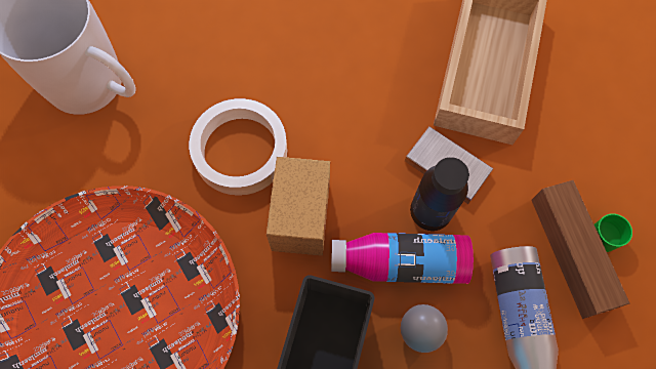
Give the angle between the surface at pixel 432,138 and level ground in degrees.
0°.
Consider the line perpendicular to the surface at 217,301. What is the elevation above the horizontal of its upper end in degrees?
53°.
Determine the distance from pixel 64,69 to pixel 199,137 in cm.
14 centimetres.
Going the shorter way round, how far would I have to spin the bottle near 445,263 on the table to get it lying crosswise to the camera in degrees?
1°.
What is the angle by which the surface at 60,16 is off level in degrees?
87°.
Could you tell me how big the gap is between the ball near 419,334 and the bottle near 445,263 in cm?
2 centimetres.
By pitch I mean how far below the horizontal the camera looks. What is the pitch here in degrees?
70°.
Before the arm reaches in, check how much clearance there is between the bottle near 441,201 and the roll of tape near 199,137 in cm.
14 centimetres.
